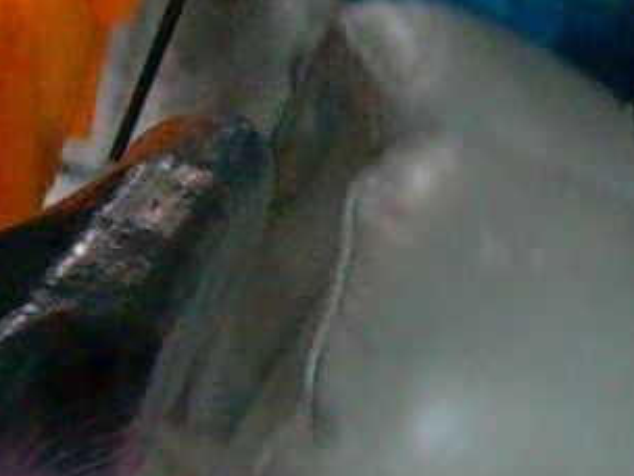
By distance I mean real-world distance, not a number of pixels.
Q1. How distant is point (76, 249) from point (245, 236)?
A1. 27 millimeters

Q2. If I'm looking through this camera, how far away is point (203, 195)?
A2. 80 millimeters

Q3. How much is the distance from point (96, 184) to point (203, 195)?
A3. 10 millimeters

